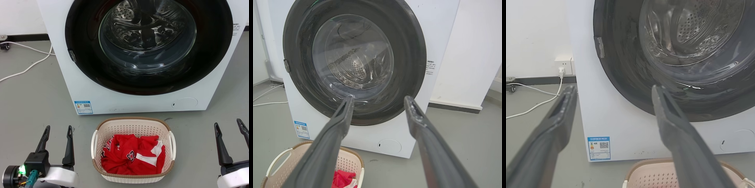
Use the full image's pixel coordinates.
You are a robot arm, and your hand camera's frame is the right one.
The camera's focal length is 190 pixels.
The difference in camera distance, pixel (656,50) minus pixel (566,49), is -589 millimeters.
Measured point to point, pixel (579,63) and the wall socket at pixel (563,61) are 711 millimeters apart.
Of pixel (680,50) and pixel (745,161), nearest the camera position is pixel (680,50).
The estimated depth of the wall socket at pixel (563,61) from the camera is 1098 millimeters.
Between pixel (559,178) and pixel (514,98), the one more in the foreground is pixel (559,178).
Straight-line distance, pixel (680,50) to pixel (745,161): 500 millimeters.
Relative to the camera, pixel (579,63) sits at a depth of 451 millimeters.
